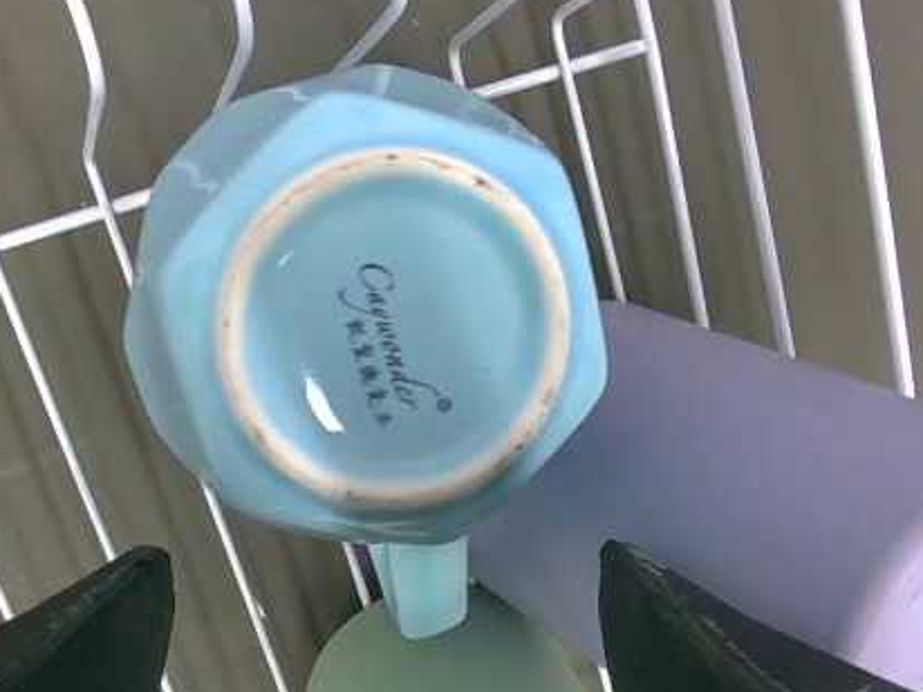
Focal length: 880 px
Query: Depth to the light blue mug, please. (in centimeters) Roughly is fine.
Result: About 11 cm
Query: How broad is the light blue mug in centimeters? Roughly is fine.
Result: About 7 cm
